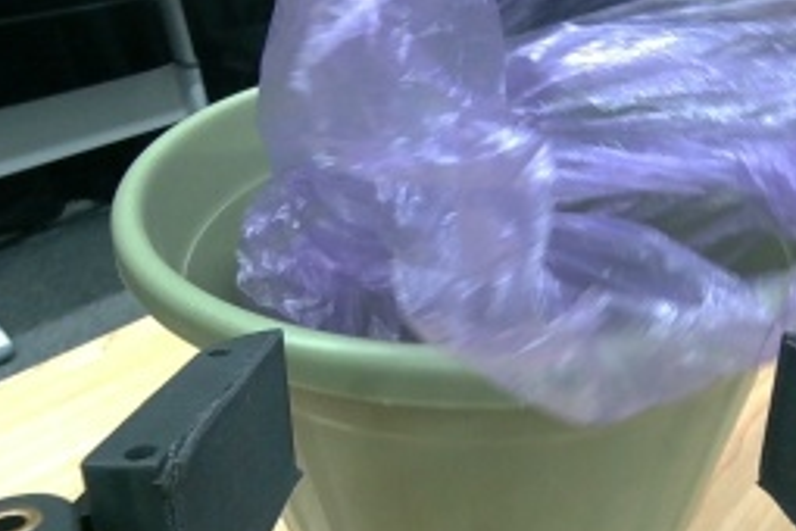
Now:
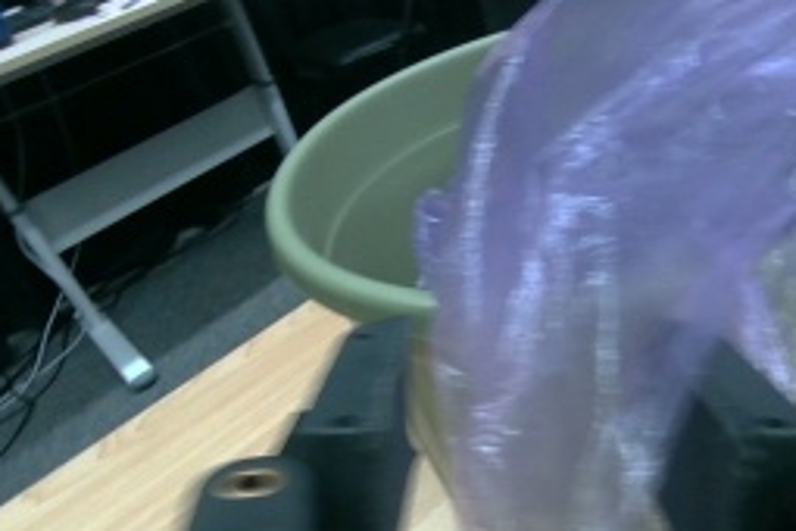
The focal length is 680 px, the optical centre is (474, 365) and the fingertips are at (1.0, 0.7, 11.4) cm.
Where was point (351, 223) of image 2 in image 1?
[210, 235]
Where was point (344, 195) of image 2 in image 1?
[212, 203]
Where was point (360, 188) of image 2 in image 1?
[229, 199]
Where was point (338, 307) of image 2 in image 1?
[172, 326]
